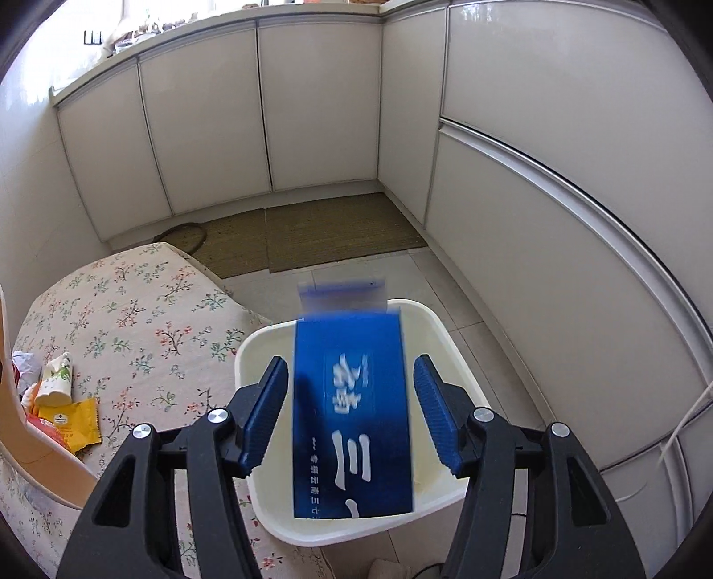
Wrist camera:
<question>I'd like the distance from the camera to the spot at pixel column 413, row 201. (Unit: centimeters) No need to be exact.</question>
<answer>77 cm</answer>
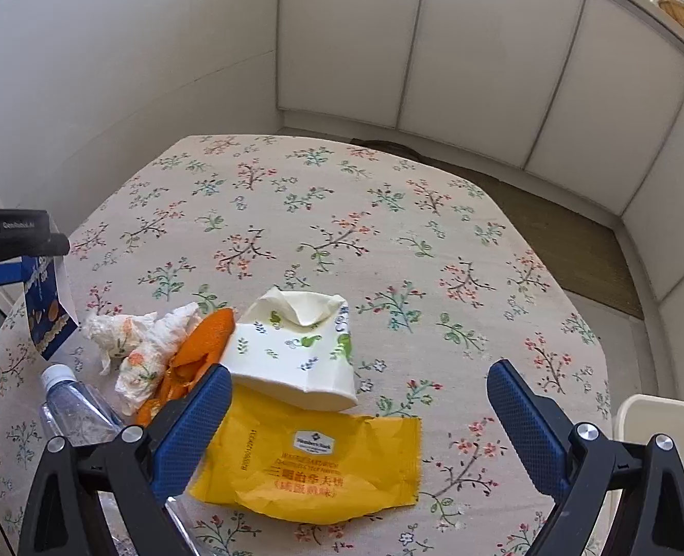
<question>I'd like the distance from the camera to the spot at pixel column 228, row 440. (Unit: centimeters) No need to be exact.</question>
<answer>15 cm</answer>
